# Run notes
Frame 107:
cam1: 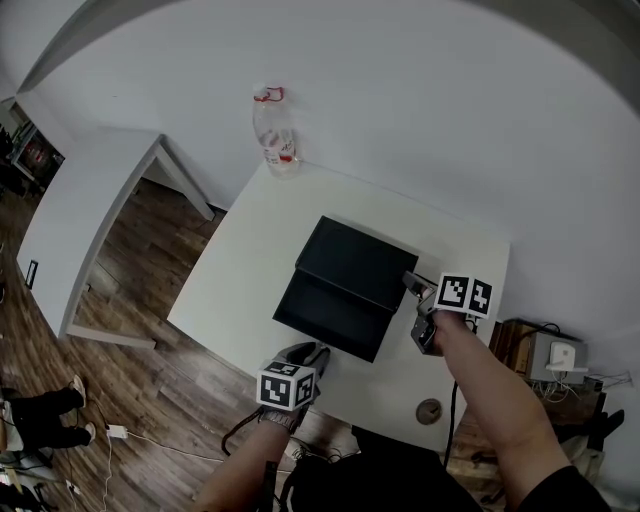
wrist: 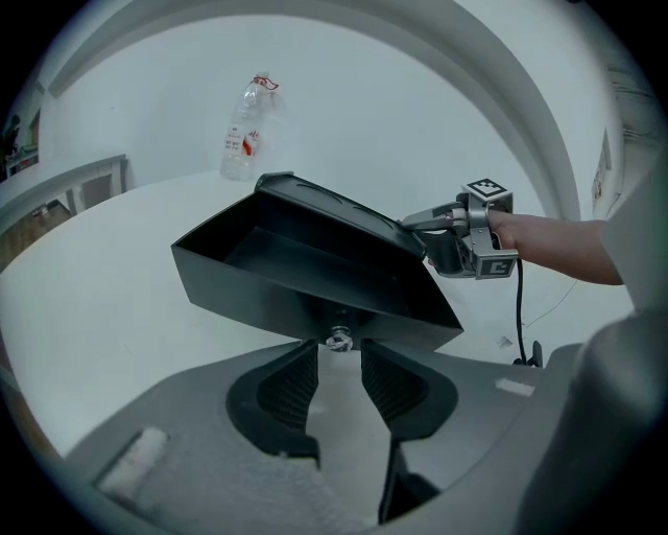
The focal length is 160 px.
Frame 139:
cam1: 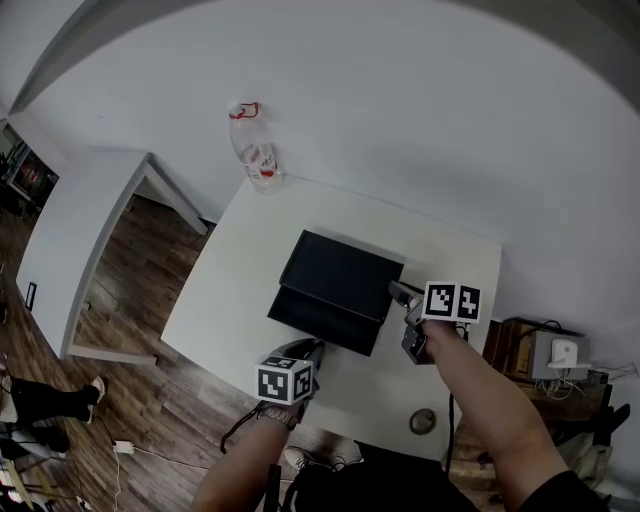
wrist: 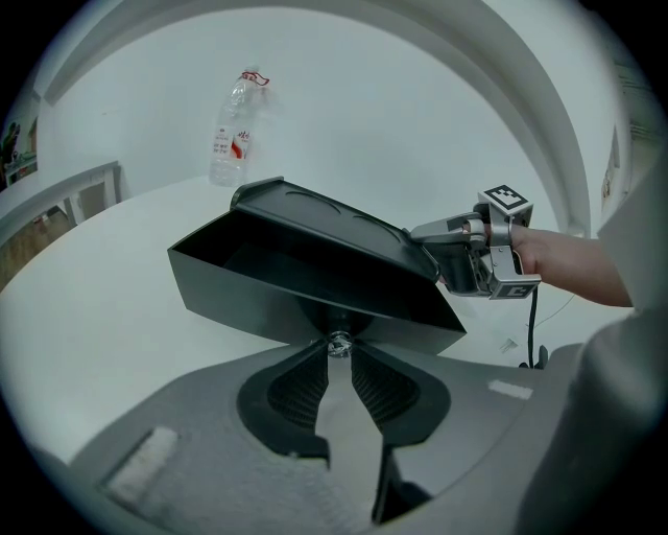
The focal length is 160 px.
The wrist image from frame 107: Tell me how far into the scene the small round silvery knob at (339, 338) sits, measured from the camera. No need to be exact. 96 mm
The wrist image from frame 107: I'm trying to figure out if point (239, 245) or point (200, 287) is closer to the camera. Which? point (200, 287)
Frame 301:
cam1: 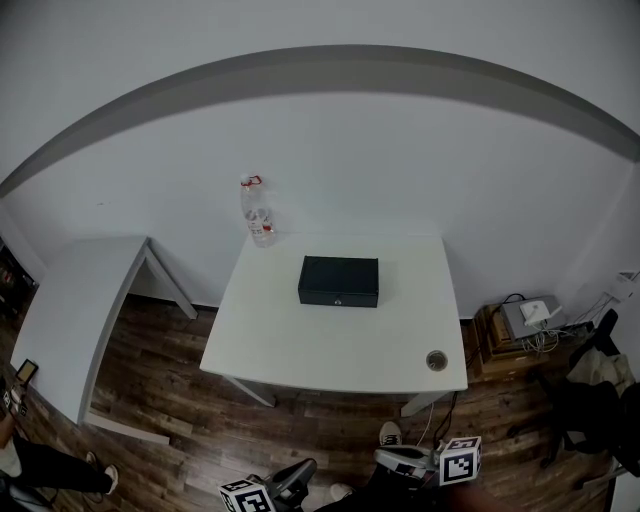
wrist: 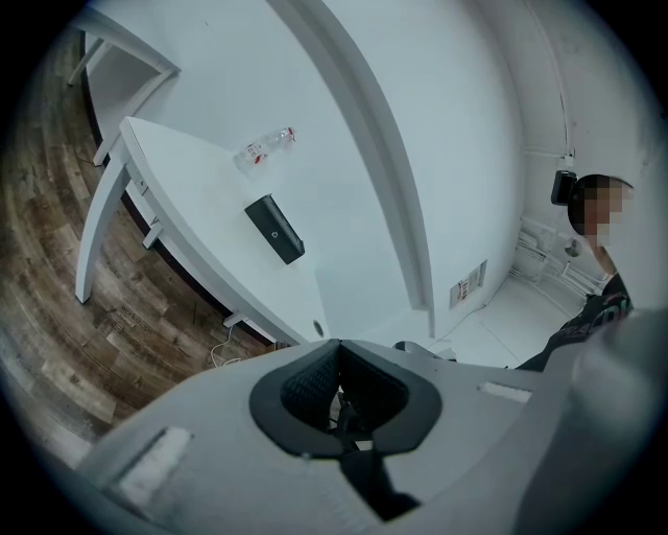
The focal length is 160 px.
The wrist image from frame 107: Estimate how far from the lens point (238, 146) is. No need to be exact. 298 mm
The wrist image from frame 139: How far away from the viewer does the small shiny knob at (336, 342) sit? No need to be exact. 104 mm
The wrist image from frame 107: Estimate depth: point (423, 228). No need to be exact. 234 mm
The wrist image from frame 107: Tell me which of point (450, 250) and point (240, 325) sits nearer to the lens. point (240, 325)
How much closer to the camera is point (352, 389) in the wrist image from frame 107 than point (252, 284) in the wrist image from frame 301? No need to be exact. 195 mm
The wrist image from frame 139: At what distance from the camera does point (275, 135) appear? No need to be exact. 322 mm
